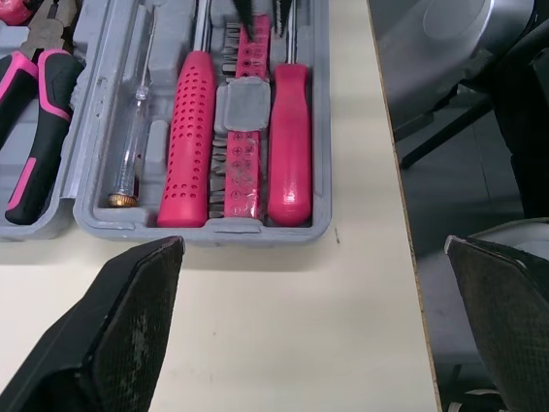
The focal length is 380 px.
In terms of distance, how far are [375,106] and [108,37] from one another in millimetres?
155

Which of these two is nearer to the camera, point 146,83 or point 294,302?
point 294,302

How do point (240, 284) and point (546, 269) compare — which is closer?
point (546, 269)

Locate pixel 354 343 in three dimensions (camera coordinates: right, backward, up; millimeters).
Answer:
(37, -175, -64)

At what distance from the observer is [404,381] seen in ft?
0.558

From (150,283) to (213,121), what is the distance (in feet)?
0.456

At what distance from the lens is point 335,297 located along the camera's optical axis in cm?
18.3

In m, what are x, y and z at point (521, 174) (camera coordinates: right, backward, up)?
(0.195, -0.296, 0.024)

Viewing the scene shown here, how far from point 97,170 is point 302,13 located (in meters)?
0.150

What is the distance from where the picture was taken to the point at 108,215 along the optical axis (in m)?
0.177

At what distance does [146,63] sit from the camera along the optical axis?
0.216m

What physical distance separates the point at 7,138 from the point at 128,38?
0.272 feet

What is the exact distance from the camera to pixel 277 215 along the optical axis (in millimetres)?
178

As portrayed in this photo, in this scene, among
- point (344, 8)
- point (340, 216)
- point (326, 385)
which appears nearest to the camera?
point (326, 385)

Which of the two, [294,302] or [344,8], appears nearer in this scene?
[294,302]

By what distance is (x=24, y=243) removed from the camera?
0.192 metres

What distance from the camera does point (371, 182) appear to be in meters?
0.205

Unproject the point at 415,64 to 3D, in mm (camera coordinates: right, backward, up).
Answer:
(131, -353, 131)

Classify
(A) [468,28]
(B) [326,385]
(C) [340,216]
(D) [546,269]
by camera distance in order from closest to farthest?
(D) [546,269], (B) [326,385], (C) [340,216], (A) [468,28]

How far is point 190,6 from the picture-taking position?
0.739 ft

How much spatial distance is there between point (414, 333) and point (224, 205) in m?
0.108

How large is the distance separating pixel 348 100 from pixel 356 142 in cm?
2.8

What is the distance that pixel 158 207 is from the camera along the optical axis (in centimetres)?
19.2
